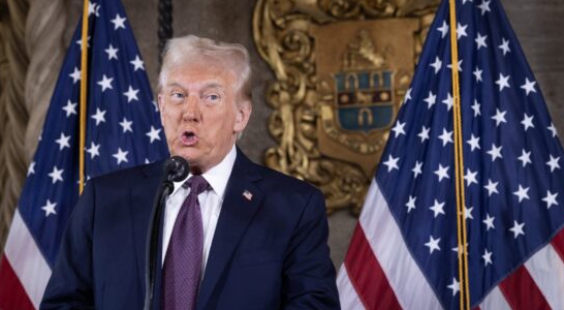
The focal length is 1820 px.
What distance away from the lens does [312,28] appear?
8.29 m

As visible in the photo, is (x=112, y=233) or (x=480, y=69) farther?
(x=480, y=69)

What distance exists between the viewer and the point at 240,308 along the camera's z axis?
13.9 feet

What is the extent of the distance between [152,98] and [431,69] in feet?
3.81

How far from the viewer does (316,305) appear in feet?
14.2

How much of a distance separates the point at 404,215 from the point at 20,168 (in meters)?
2.56

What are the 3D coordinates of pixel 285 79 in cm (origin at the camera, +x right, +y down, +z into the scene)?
(2, -35, 827)

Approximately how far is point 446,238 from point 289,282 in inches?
96.1

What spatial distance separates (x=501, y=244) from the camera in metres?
6.63

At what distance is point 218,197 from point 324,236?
0.28 m

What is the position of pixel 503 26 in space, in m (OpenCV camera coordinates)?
(0.86, -0.50, 7.03)

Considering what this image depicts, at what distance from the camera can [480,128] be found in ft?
22.6

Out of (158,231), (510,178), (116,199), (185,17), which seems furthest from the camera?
(185,17)

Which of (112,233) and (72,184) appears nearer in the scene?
(112,233)

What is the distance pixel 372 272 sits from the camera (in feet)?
22.1

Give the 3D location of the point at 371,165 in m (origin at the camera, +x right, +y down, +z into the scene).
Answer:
(0.40, 0.05, 8.06)

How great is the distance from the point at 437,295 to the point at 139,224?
248 centimetres

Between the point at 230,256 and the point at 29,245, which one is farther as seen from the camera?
the point at 29,245

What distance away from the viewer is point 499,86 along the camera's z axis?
6.92 m

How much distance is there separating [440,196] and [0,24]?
3.46 meters

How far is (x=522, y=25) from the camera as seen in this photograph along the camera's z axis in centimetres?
803

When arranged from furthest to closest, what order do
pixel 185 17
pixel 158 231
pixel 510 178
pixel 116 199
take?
pixel 185 17, pixel 510 178, pixel 116 199, pixel 158 231

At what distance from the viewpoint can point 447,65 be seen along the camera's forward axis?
703cm
